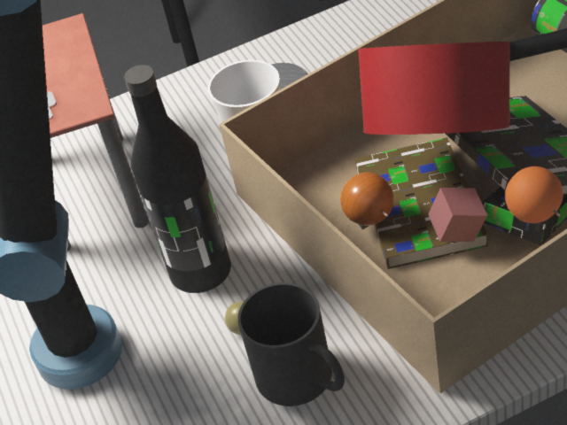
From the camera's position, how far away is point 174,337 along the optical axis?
1273 millimetres

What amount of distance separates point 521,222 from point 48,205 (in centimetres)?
52.4

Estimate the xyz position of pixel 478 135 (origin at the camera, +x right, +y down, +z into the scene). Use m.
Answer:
(0.233, -0.091, 1.332)

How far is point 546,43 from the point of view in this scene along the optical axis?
49.11 inches

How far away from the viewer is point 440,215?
126.2 cm

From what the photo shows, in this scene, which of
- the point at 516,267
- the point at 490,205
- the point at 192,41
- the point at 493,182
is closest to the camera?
the point at 516,267

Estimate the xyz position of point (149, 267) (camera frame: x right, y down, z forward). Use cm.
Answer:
(-16.3, 6.7, 135.5)

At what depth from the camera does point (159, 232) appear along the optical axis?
125.1cm

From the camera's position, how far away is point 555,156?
130.5cm

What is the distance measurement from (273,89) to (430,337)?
0.416 meters

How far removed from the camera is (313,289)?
1.292 m

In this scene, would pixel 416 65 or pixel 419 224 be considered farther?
pixel 419 224

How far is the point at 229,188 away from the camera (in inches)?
56.33

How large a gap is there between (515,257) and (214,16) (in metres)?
1.713

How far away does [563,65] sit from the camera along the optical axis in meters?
1.491

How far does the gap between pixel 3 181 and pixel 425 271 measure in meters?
0.495

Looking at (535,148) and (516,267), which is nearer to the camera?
(516,267)
